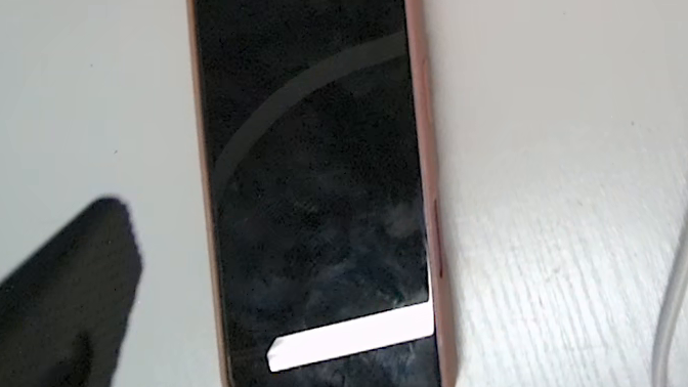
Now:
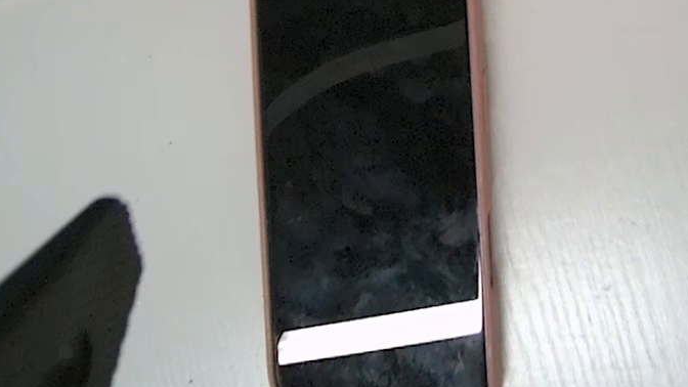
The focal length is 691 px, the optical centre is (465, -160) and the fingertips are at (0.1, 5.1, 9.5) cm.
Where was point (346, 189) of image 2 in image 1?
[291, 188]
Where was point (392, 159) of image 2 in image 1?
[336, 154]
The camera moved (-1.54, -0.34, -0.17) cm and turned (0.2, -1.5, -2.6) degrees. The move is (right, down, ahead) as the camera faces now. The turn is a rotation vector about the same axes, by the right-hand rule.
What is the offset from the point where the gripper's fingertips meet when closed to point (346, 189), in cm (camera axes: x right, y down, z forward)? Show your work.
Match in image 1: (291, 188)
Lens distortion: small
Without the rotation = (291, 188) rotated by (-0.2, 1.5, 2.6) degrees = (294, 181)
Shift in x = 294 − 346 = -52 px
Pixels from centre = 294 − 465 = -171 px
Depth = (focal length × move right − pixels from centre × move ahead) / shift = (691 × (-1.54) − (-171) × (-0.17)) / (-52) = (-1064.14 − 29.07) / (-52) = -1093.21 / (-52) = 21.0 cm
Right of the camera ≈ -3.6 cm
Down from the camera ≈ 9.9 cm
Offset = (right, down, depth) − fingertips = (-3.6, 9.9, 21.0) − (0.1, 5.1, 9.5) = (-3.7, 4.8, 11.5) cm
Would the fingertips close on that exact spot? no
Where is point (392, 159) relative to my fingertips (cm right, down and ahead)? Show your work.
Match in image 1: (336, 154)
Lens distortion: small
Without the rotation = (336, 154) rotated by (-0.2, 1.5, 2.6) degrees = (340, 150)
Shift in x = 340 − 392 = -52 px
Pixels from centre = 340 − 465 = -125 px
Depth = (focal length × move right − pixels from centre × move ahead) / shift = (691 × (-1.54) − (-125) × (-0.17)) / (-52) = (-1064.14 − 21.25) / (-52) = -1085.39 / (-52) = 20.9 cm
Right of the camera ≈ -2.2 cm
Down from the camera ≈ 9.0 cm
Offset = (right, down, depth) − fingertips = (-2.2, 9.0, 20.9) − (0.1, 5.1, 9.5) = (-2.3, 3.9, 11.4) cm
Would the fingertips close on that exact spot? no
